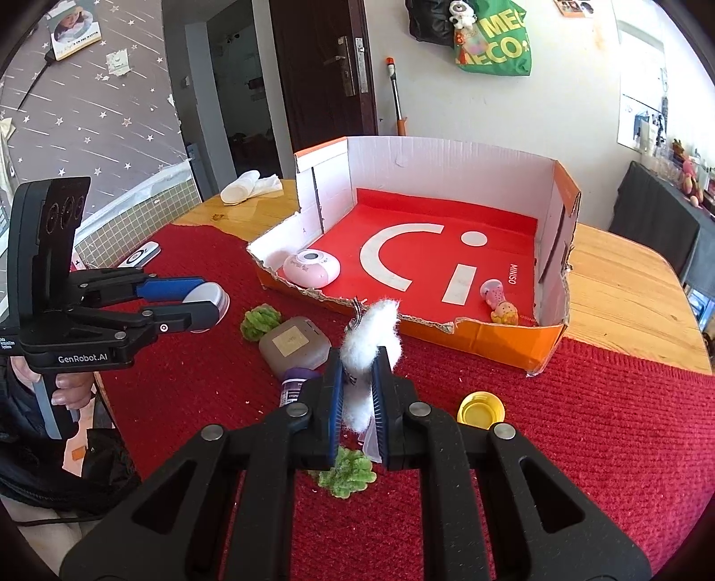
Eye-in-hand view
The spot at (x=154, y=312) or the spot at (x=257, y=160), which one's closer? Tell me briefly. The spot at (x=154, y=312) is nearer the lens.
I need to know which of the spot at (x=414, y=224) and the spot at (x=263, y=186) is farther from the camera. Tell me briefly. The spot at (x=263, y=186) is more distant.
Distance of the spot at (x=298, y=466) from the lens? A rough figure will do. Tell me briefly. 64 mm or so.
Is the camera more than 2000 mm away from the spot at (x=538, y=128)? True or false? false
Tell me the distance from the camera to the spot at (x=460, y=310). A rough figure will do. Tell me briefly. Estimated at 218 mm.
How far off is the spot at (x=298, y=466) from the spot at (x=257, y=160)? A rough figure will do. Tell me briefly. It comes to 4401 mm.
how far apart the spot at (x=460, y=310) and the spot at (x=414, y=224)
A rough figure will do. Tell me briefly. Around 160 mm.
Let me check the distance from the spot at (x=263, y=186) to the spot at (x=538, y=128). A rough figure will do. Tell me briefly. About 1173 mm.
